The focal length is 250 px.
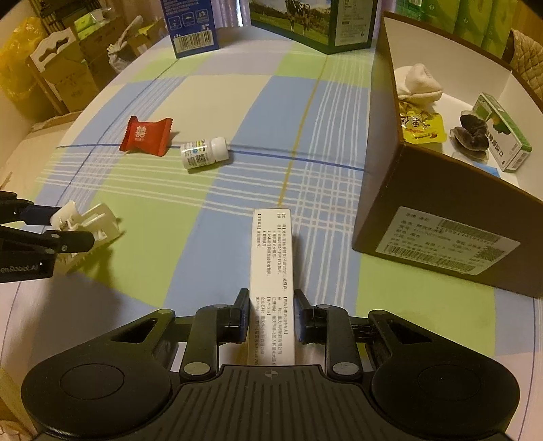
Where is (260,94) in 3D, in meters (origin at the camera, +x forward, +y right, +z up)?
(0.311, -0.015, 0.192)

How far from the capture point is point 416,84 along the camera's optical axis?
25.0cm

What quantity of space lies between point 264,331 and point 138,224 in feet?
0.569

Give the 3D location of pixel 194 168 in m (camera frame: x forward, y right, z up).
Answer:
(0.255, -0.081, 0.071)

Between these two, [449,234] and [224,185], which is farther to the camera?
[224,185]

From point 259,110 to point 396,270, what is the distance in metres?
0.244

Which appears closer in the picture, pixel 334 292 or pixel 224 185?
pixel 334 292

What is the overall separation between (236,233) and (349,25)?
0.429m

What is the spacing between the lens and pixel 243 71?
1.144 feet

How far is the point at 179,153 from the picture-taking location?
10.57 inches

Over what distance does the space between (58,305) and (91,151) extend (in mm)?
226

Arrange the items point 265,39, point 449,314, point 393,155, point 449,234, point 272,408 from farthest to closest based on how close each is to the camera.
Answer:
point 265,39 > point 449,314 > point 449,234 > point 393,155 > point 272,408

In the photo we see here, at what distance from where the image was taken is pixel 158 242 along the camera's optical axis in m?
0.215

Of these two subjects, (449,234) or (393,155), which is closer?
(393,155)

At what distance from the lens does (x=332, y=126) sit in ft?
0.897

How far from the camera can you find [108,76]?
31.61 inches

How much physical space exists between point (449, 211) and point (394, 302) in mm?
89

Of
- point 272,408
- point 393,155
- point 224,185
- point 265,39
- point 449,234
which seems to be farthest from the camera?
point 265,39

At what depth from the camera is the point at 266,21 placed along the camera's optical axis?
0.425m

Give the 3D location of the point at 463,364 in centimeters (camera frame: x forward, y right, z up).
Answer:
(4.8, 5.3, -3.6)

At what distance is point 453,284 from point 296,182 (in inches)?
6.91

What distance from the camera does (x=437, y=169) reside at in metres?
0.101

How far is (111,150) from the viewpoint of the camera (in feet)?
0.932
